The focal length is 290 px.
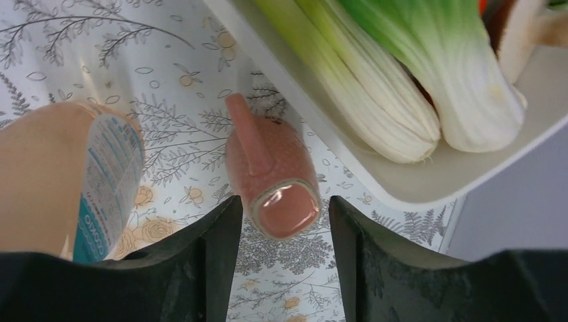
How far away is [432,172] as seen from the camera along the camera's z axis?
23.4cm

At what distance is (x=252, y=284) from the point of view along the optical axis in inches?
12.74

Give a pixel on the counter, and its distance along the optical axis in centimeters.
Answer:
(167, 100), 21.7 centimeters

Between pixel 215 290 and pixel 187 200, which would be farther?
pixel 187 200

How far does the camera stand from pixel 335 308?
0.380 metres

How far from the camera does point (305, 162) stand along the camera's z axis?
193 millimetres

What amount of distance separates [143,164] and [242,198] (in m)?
0.098

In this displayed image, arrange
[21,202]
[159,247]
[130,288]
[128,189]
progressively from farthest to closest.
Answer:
1. [128,189]
2. [21,202]
3. [159,247]
4. [130,288]

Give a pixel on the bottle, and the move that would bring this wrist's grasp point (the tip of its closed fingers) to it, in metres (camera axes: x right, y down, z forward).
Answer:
[67, 181], offset (-0.094, -0.011, -0.026)

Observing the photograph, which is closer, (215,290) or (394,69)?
(215,290)

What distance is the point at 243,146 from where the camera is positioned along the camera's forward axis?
7.15 inches

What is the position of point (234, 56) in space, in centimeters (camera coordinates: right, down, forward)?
(-3.9, -8.0, 21.4)

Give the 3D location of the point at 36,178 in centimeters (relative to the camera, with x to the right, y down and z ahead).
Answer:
(-10.3, 0.6, 11.8)

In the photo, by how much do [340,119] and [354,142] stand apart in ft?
0.091

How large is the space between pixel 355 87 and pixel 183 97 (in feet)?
0.420

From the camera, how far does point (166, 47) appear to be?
201 mm

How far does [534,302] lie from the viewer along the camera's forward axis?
31 mm

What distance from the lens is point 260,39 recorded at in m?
0.139

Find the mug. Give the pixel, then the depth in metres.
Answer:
(271, 174), 0.174 metres

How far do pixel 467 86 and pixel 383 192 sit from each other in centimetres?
8.7
